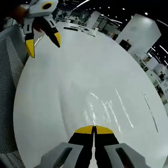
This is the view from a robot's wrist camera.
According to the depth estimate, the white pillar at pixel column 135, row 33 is 158.5 centimeters from the camera.
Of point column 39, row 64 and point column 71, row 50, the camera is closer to point column 39, row 64.
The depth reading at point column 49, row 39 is 34.2 centimeters.
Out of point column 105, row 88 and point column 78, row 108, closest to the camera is point column 78, row 108.
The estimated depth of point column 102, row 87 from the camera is 24.5 centimeters.
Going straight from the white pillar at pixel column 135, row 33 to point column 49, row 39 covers 267.3 centimeters.
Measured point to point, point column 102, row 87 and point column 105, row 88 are 1.4 centimeters apart.
